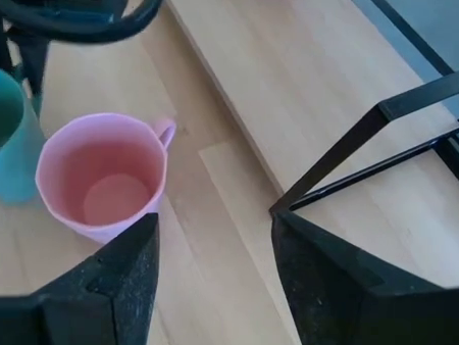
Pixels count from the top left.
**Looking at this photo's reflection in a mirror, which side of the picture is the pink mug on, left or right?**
Right.

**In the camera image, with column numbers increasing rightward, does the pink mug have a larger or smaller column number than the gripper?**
Smaller.

